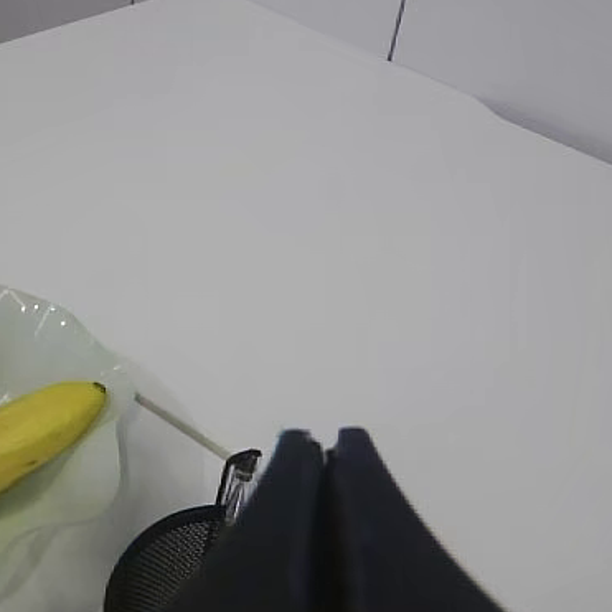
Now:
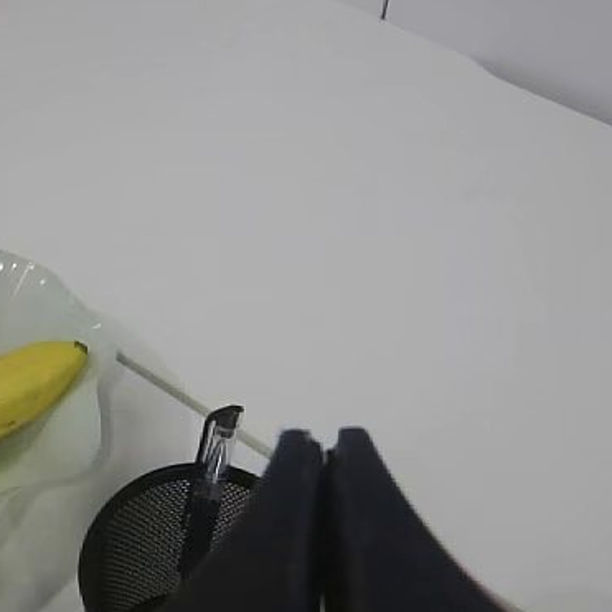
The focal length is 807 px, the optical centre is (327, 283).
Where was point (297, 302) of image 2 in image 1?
[309, 341]
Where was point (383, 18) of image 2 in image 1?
[389, 60]
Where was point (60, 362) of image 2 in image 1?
[80, 402]
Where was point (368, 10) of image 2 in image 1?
[374, 52]
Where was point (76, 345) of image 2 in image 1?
[96, 386]
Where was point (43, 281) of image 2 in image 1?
[63, 322]
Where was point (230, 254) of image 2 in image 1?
[242, 294]
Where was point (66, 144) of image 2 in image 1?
[83, 185]
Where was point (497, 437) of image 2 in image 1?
[506, 476]
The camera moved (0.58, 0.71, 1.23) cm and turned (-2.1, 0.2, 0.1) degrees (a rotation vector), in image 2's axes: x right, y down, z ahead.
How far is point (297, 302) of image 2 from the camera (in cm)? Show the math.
In image 1: (309, 341)
Lens distortion: small
With the camera's turn undone = (309, 341) rotated by (2.1, -0.2, -0.1) degrees = (306, 311)
Disparity in x = 306 − 297 = 9 px, too small to triangulate
Depth by eye ≈ 56.4 cm
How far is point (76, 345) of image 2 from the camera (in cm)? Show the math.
In image 1: (96, 386)
Lens distortion: small
With the camera's turn undone = (96, 386) rotated by (2.1, -0.2, -0.1) degrees = (94, 357)
Disparity in x = 94 − 76 = 18 px
Pixels from centre = 94 − 327 = -233 px
Depth = (focal length × move right − pixels from centre × move ahead) ÷ disparity = (807 × 0.58 − (-233) × 1.23) ÷ 18 = (468.06 − (-286.59)) ÷ 18 = 754.65 ÷ 18 = 41.9 cm
